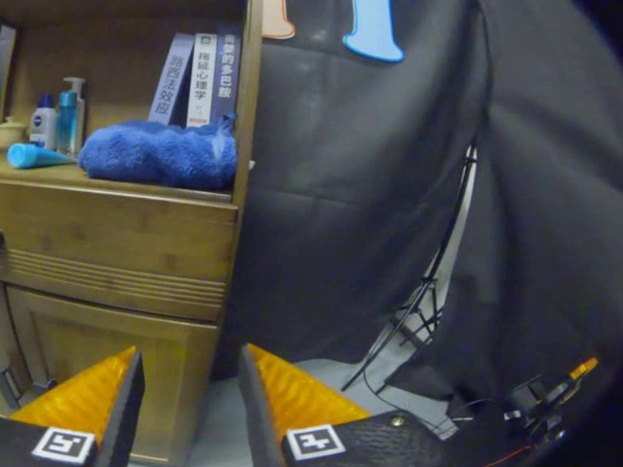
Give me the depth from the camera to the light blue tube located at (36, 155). ~27.1 cm
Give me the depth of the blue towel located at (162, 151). ~27.0 cm
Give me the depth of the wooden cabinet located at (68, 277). ~27.5 cm
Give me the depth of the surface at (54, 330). ~29.3 cm
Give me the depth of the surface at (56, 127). ~44.5 cm
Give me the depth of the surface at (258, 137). ~66.0 cm
